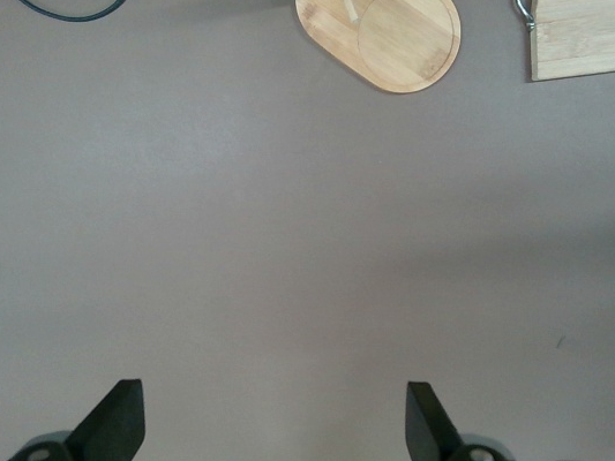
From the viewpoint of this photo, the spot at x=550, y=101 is 57.7 centimeters away.
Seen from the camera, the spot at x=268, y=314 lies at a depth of 63.9 centimeters.
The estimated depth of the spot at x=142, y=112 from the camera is 60.3 centimeters.
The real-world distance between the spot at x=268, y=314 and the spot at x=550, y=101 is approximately 47.1 centimeters.
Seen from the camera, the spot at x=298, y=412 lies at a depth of 66.1 centimeters.
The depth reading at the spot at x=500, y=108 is 58.2 centimeters.
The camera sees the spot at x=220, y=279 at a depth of 63.5 centimeters.
